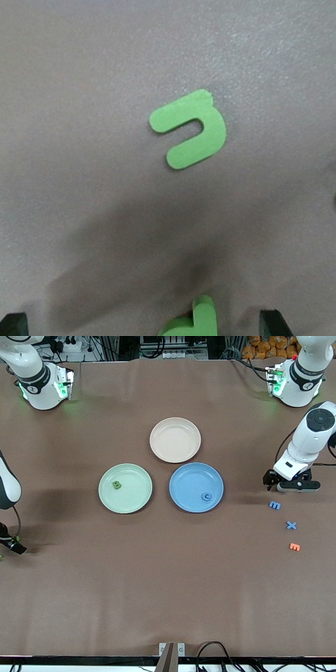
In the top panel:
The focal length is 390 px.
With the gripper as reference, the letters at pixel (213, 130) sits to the right.
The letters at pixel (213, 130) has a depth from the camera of 13.9 cm.
